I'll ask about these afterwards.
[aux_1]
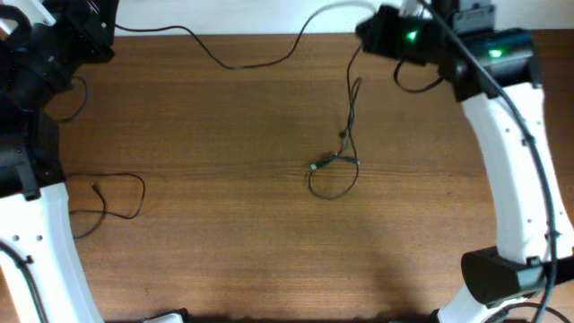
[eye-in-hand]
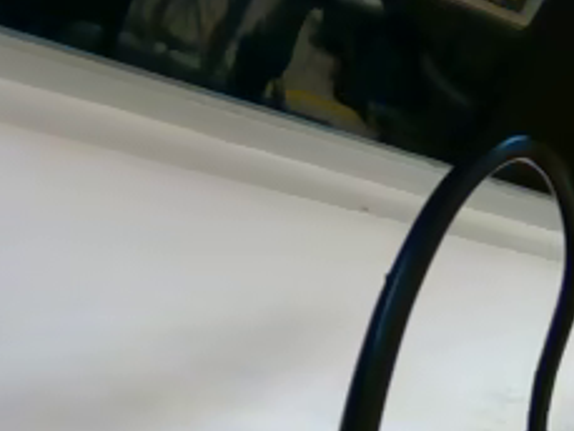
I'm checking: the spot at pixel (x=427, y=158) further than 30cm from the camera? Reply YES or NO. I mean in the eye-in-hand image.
YES

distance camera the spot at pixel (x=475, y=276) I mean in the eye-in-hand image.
Maybe 63cm.

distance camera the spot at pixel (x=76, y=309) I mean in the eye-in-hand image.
Roughly 55cm from the viewpoint.

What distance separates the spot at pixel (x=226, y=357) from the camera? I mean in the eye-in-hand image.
Approximately 62cm.

